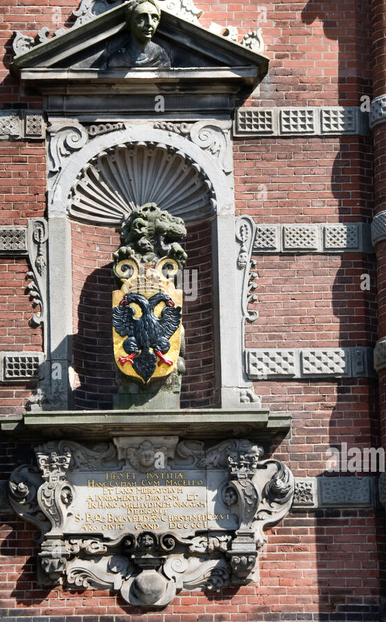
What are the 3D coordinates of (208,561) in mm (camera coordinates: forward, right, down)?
(17719, 138, 2195)

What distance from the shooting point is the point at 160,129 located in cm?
1902

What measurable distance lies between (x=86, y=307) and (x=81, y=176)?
123 cm

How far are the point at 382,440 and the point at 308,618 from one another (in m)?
1.74

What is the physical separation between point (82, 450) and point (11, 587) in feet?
4.43

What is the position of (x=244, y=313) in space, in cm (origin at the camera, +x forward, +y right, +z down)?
(1849, 47, 3)

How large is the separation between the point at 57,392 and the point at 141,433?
878 mm

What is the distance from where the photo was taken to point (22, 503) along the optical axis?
17819 millimetres

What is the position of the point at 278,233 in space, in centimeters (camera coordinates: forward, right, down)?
(1875, 79, -72)

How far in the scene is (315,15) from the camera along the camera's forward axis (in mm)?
19417

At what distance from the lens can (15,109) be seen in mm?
19011

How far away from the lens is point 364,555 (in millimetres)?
17882

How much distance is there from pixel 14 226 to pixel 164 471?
8.87ft

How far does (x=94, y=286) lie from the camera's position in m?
18.8

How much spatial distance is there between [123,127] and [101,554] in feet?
13.3

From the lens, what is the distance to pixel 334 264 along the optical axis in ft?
61.4

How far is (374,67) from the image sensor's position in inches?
751

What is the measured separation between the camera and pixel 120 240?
19008 mm
